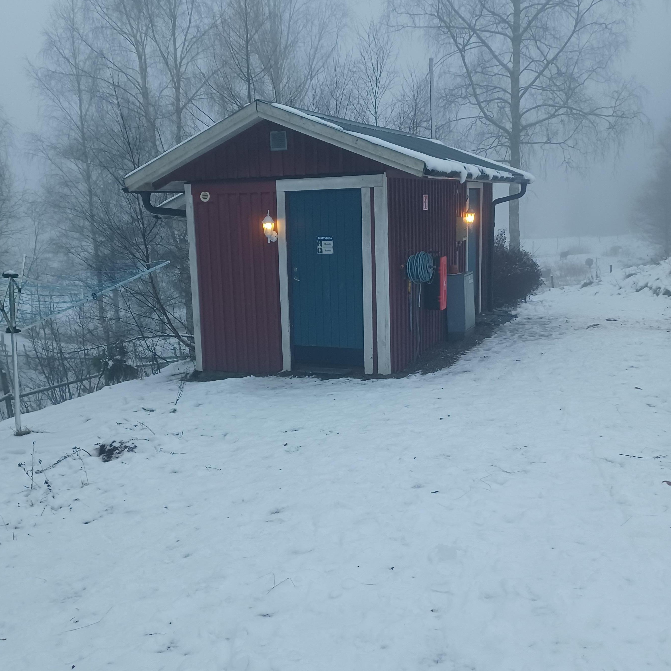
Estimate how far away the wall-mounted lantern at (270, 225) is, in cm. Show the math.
Opposite edges: (267, 210), (276, 241)
Real span ≈ 39.3 cm
Span in the image = √((276 − 267)² + (241 − 210)²) = 32 px
Focal length ≈ 650 px
Distance from the camera = focal length × real span ÷ span in the image = 650 × 39.3 ÷ 32 = 798.3 cm
